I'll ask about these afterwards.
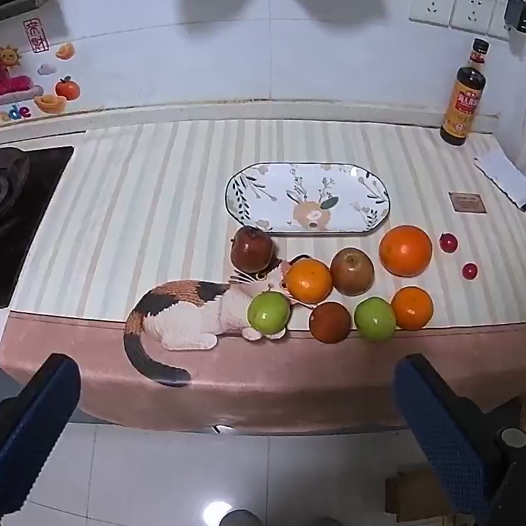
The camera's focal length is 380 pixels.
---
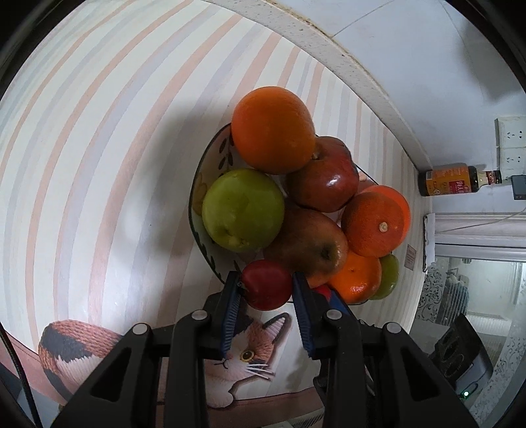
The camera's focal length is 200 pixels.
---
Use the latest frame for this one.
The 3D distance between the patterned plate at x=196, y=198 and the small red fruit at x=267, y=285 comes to seventy-three millimetres.
